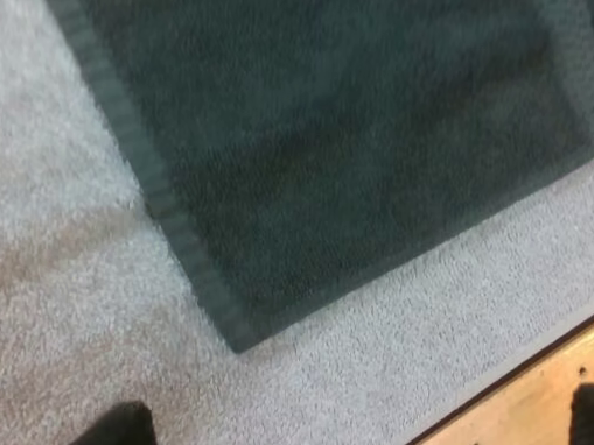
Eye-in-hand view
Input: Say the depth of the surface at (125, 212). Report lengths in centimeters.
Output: It's about 29.4 centimeters away.
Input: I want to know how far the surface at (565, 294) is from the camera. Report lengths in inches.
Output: Estimated at 13.5 inches.
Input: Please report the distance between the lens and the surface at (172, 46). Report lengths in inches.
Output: Roughly 11.9 inches from the viewpoint.
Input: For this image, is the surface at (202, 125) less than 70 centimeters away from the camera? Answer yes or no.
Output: yes
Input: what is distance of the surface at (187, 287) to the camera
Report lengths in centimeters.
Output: Somewhere near 29.8 centimeters.
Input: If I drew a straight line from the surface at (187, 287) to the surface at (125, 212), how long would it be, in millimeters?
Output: The distance is about 39 millimeters.
